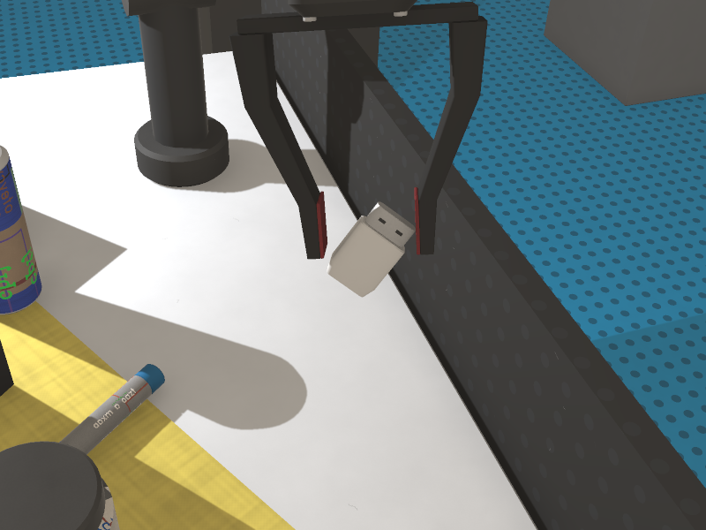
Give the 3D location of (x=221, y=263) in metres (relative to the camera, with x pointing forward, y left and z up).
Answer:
(0.752, 0.114, 0.001)

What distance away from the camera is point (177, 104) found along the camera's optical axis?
2.620ft

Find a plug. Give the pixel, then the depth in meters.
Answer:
[370,250], 0.373 meters

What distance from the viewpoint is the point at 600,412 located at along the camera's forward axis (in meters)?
0.48

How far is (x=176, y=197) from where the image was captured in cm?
82.5

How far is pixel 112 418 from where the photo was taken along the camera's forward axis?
0.60 m

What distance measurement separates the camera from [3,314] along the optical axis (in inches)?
27.00

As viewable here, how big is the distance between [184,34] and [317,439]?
1.235 feet

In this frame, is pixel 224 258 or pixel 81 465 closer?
pixel 81 465

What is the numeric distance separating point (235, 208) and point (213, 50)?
162.1 centimetres

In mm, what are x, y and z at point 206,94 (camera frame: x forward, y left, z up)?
(980, 164, 192)

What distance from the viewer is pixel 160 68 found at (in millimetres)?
776

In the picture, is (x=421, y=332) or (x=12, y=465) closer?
(x=12, y=465)

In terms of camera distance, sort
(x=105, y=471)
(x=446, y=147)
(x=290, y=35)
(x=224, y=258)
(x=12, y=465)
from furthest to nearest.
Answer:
1. (x=290, y=35)
2. (x=224, y=258)
3. (x=105, y=471)
4. (x=12, y=465)
5. (x=446, y=147)

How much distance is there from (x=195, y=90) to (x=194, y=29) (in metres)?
0.06

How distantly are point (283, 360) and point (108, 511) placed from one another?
252mm

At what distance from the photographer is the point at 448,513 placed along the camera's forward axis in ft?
1.86

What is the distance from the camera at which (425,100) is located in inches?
105.55
